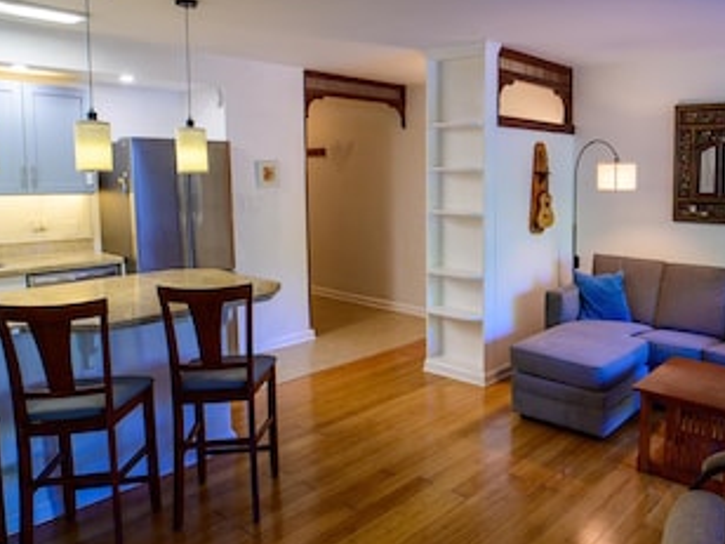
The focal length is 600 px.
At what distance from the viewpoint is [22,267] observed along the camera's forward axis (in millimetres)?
5166

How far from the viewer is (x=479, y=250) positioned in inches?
187

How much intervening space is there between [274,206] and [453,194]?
6.09 ft

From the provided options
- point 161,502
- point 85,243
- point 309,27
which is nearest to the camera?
point 161,502

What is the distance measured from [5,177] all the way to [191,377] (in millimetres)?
2955

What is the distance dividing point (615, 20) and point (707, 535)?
2.97m

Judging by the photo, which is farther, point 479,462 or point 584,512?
point 479,462

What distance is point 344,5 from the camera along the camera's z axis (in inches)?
137

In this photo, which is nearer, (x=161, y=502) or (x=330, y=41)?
(x=161, y=502)

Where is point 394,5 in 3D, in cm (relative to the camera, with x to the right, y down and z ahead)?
(21, -154, 343)

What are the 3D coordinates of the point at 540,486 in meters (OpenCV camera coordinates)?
(0.97, 1.13, 3.14)

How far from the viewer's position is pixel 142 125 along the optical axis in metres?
5.89

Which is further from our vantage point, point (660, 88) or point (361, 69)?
point (361, 69)

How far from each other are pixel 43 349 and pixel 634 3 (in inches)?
129

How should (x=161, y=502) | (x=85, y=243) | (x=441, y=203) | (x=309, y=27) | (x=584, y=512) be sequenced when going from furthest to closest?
(x=85, y=243) > (x=441, y=203) > (x=309, y=27) > (x=161, y=502) > (x=584, y=512)

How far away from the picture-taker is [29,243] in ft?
18.7

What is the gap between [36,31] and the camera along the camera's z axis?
4887mm

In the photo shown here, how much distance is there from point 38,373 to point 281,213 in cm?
300

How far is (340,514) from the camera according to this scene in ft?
10.2

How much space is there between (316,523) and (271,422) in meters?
0.54

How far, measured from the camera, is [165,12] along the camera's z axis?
4.01 meters

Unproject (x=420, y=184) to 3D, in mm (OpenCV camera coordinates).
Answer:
(715, -997, 6754)

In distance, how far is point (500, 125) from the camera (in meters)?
4.51
